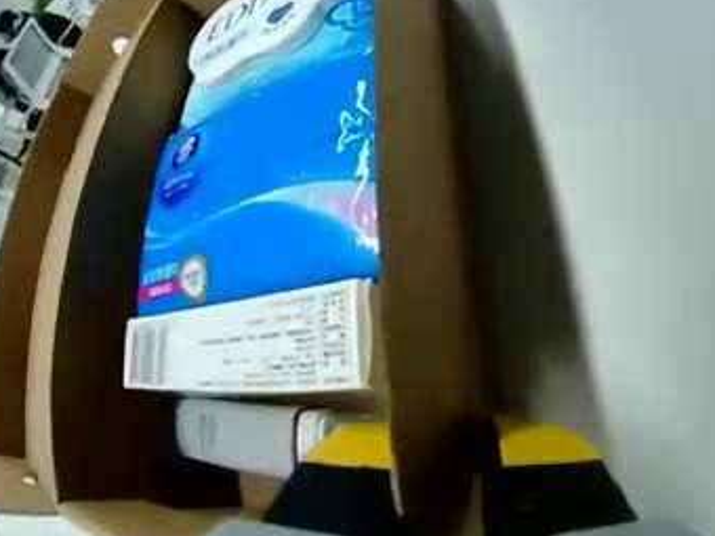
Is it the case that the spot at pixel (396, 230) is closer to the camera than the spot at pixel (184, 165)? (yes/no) Yes
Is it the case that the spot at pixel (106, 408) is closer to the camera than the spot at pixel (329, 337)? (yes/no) No
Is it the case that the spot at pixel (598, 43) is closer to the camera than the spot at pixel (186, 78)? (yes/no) Yes
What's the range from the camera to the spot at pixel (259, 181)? Its depth is about 6.1 in.
